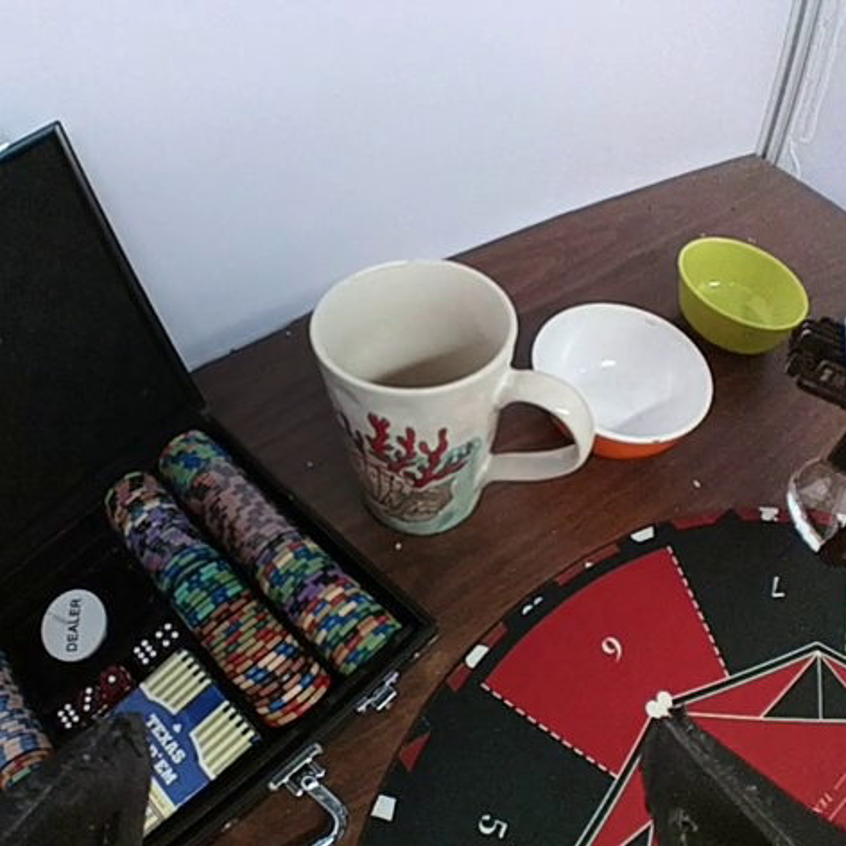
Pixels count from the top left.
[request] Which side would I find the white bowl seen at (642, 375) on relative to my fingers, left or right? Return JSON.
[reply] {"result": "right"}
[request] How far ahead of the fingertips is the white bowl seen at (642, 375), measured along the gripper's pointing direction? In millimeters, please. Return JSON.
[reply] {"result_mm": 309}
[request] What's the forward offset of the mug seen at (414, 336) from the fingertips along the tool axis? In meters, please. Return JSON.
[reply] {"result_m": 0.252}
